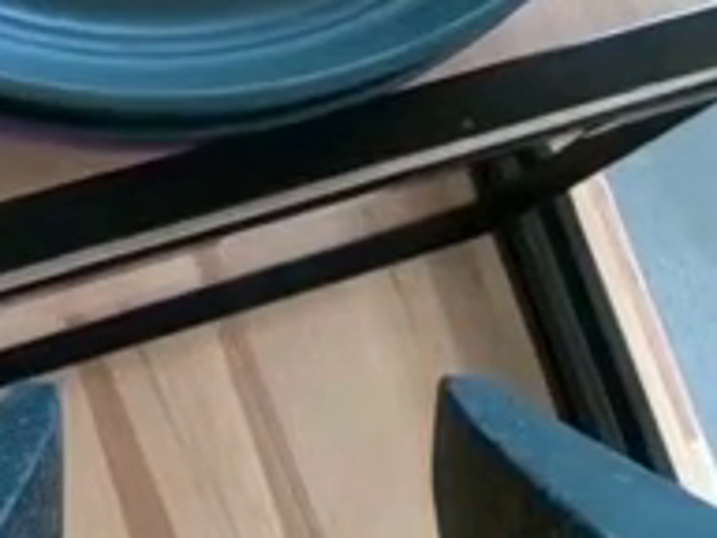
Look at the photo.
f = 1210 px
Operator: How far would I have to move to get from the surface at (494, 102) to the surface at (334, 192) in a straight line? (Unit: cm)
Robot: A straight line from the surface at (494, 102) to the surface at (334, 192) would be 3.0 cm long.
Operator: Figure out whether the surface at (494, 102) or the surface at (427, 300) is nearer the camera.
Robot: In the comparison between the surface at (427, 300) and the surface at (494, 102), the closer to the camera is the surface at (494, 102).
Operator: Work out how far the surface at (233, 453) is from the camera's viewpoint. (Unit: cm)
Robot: Relative to the camera, the surface at (233, 453) sits at a depth of 36.5 cm.
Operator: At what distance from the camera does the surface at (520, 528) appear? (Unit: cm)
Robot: The distance between the camera and the surface at (520, 528) comes out to 8.9 cm.
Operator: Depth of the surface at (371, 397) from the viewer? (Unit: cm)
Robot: The range from the camera to the surface at (371, 397) is 38.2 cm.
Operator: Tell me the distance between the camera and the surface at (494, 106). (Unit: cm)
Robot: Along the camera's viewing axis, the surface at (494, 106) is 20.9 cm out.
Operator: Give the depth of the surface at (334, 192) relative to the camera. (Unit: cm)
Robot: The camera is separated from the surface at (334, 192) by 20.9 cm.
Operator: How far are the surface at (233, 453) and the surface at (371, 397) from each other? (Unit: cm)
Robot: The actual distance between the surface at (233, 453) and the surface at (371, 397) is close to 4.7 cm.
